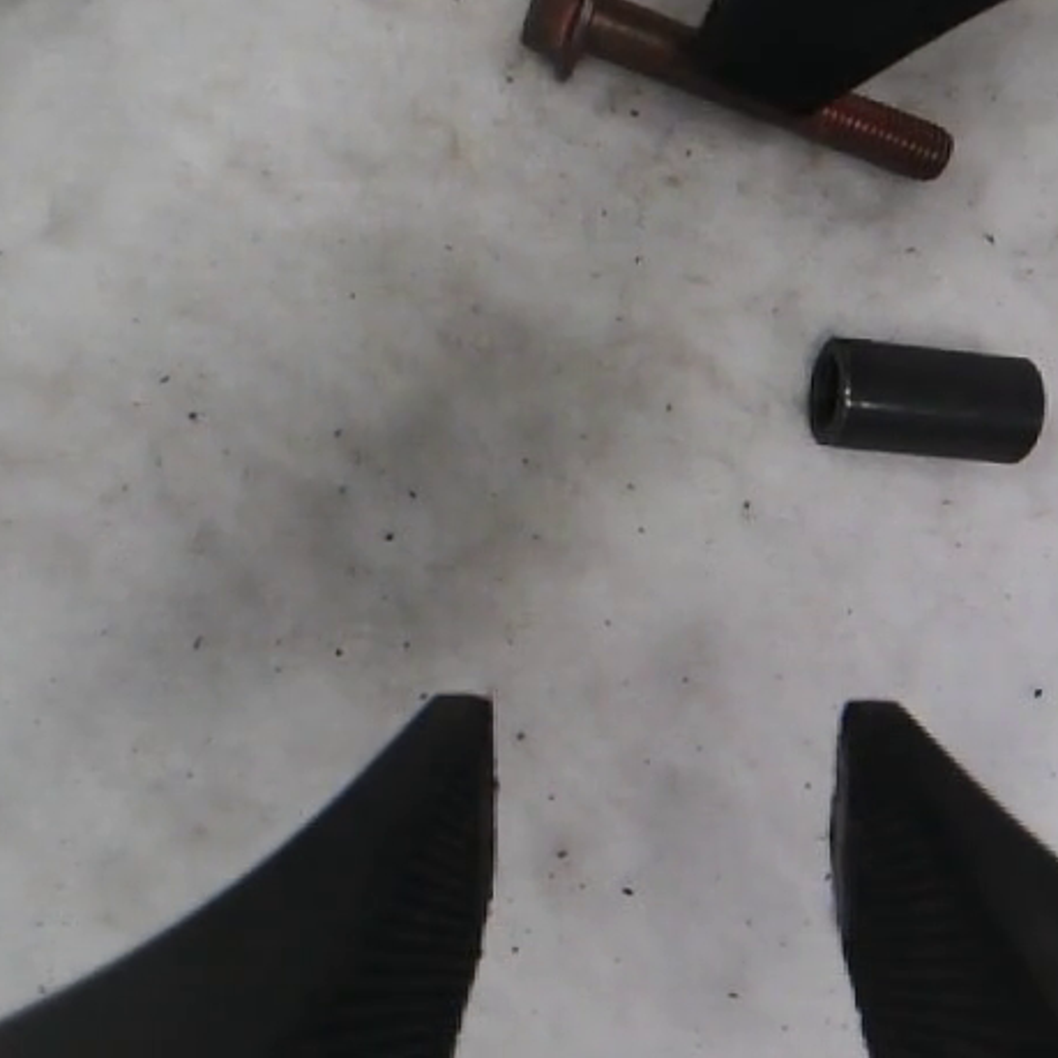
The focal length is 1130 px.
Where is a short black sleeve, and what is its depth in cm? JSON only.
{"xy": [927, 402], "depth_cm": 17.7}
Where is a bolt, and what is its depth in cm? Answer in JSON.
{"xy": [607, 28], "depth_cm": 17.8}
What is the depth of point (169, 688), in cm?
16.3
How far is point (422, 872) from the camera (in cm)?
8.7
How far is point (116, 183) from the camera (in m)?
0.171
